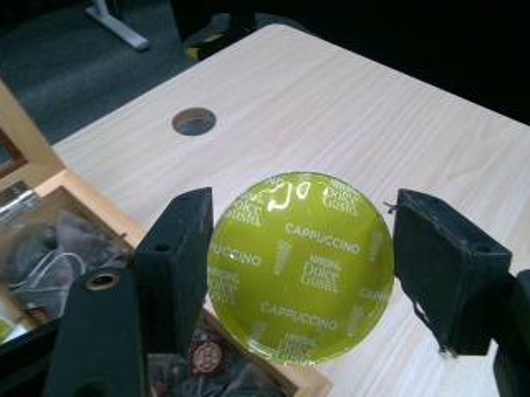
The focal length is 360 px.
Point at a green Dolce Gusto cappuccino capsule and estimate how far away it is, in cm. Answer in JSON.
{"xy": [300, 258], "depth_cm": 8.5}
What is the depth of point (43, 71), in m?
1.576
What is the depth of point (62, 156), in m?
0.376
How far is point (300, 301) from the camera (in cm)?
8.5
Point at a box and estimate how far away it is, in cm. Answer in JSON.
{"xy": [32, 187], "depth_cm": 25.0}
